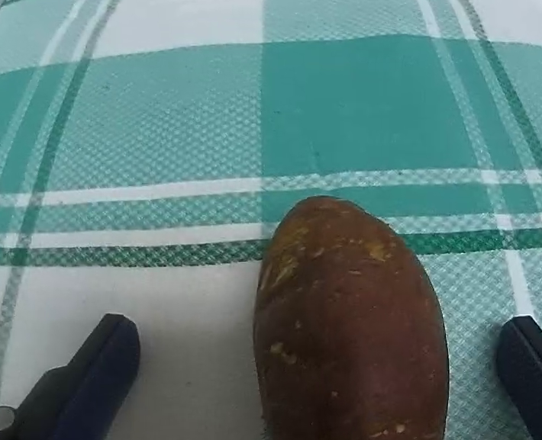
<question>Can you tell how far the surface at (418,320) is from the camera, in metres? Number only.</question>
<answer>0.083</answer>
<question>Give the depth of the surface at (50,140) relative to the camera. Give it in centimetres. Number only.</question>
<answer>16.2</answer>
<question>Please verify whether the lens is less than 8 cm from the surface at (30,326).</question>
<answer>No.</answer>
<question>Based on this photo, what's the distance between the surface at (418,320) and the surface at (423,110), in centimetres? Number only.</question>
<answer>9.3</answer>
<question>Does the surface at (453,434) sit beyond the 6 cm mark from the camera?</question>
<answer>Yes.</answer>
